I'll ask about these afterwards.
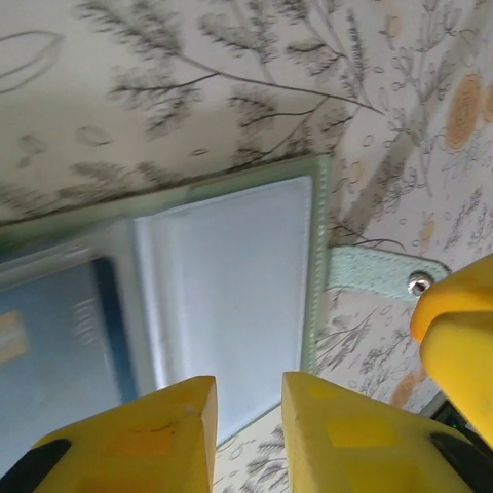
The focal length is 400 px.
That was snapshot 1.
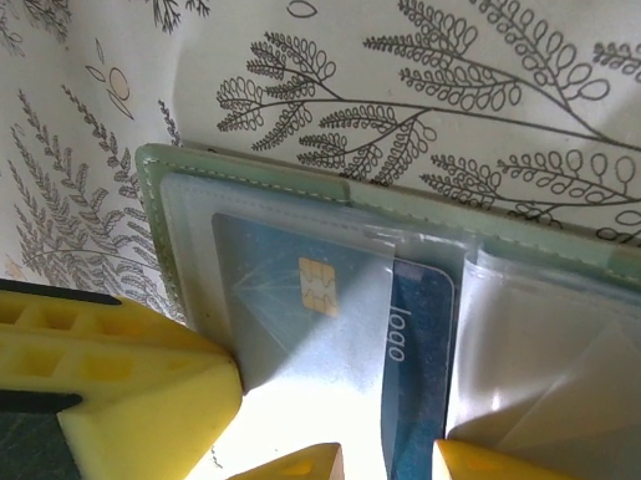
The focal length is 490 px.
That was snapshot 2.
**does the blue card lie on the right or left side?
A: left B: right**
B

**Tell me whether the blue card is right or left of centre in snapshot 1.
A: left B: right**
A

